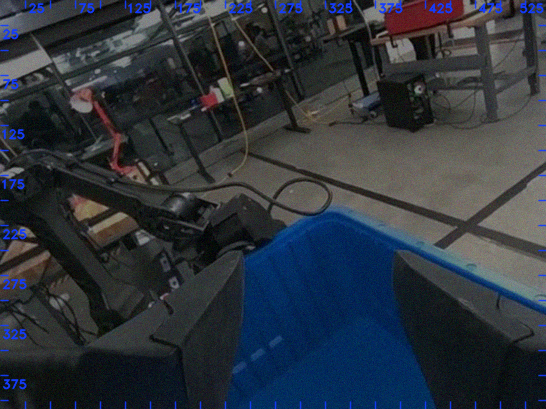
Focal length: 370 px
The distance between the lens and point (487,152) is 8.5 ft.
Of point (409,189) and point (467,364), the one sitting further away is point (409,189).
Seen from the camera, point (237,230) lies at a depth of 1.7 ft.
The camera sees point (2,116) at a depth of 14.5 ft.
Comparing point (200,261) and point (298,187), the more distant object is point (298,187).
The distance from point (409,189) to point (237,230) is 7.6 ft.
